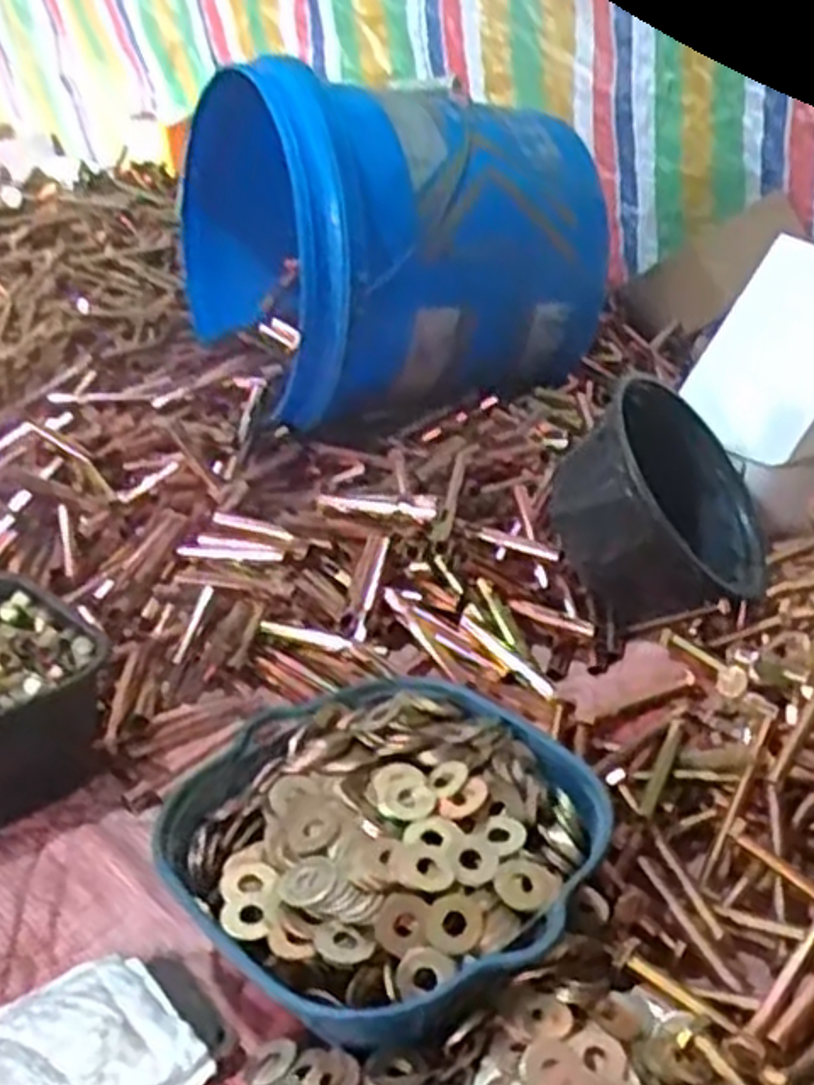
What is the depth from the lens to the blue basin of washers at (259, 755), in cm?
55.2
